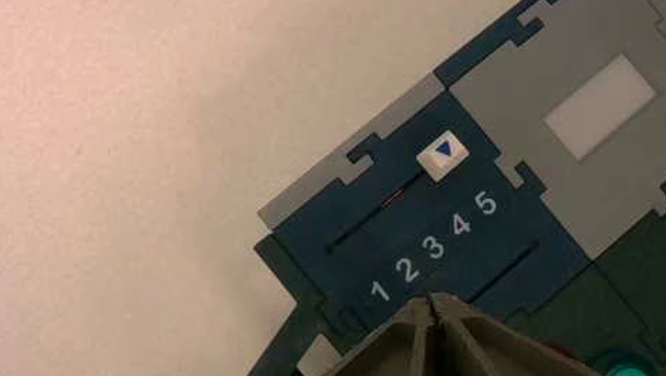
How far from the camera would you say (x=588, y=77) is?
0.270 m

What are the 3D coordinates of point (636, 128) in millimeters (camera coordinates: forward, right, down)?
(266, 137, -27)

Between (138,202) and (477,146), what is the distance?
19.9cm

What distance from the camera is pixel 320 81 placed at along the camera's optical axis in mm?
364

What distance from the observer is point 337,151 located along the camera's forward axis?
271mm

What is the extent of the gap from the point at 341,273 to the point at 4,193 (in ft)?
0.711

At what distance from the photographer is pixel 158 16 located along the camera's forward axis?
0.373 metres

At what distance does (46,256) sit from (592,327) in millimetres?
293

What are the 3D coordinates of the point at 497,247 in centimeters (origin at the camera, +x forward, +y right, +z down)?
(26.2, 7.2, 2.6)

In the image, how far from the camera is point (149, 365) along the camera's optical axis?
0.350 meters

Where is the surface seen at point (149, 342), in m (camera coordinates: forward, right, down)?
(0.351, -0.101, 0.087)

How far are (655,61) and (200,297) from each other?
0.264 m

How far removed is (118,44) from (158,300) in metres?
0.150

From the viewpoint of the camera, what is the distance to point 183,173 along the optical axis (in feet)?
1.185

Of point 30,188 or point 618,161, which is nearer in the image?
point 618,161

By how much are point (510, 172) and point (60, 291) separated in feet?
0.840

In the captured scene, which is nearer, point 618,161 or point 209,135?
point 618,161

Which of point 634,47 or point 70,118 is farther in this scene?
point 70,118

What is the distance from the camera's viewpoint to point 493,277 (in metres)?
0.260

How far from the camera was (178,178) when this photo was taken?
0.361 meters

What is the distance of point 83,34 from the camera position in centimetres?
37.4
